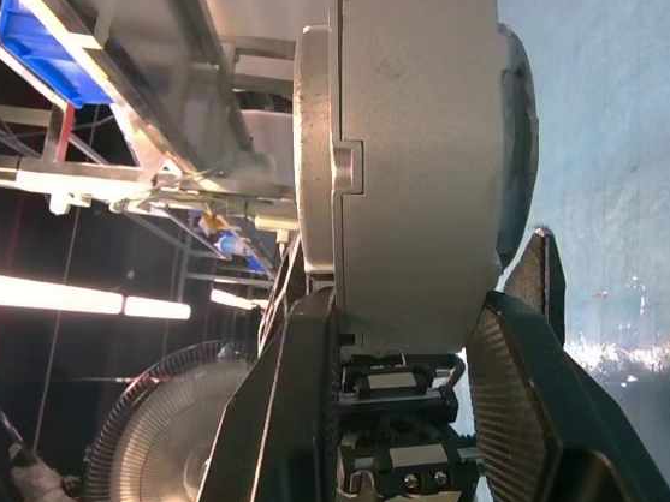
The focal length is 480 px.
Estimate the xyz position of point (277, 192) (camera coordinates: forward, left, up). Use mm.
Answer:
(941, 112, 115)

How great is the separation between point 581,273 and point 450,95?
0.197 m

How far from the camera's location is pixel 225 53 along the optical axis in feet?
3.107

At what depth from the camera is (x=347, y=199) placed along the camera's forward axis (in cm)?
7.8

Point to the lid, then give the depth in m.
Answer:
[318,163], 0.083 m

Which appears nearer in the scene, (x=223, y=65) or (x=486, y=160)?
(x=486, y=160)

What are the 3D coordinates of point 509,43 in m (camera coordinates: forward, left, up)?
(0.081, -0.030, 0.036)

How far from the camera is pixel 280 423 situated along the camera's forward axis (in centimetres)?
6.3

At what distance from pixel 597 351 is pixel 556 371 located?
0.567ft

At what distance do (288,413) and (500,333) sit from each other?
0.036 meters

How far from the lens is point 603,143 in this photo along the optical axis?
0.238 metres

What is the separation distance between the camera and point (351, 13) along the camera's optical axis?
7.8cm

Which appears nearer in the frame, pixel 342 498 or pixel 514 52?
pixel 514 52

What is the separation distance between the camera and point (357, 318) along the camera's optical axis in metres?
0.088

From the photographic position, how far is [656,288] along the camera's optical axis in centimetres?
18.6

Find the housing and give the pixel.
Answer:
(417, 139)

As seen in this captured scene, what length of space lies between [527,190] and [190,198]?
0.878 m

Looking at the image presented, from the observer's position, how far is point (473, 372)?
0.292 ft

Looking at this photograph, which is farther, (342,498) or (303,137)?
(342,498)
